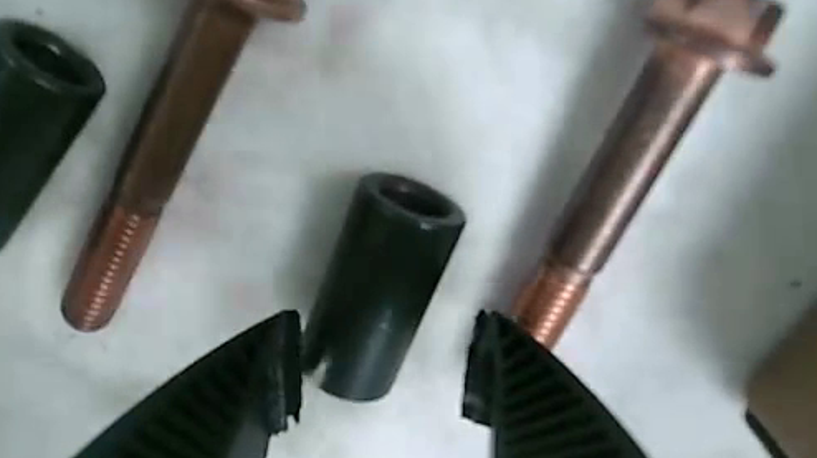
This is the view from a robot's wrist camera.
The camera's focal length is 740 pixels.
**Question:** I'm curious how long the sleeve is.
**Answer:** 40 millimeters

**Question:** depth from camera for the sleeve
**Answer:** 117 millimeters

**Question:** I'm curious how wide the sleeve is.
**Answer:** 18 millimeters

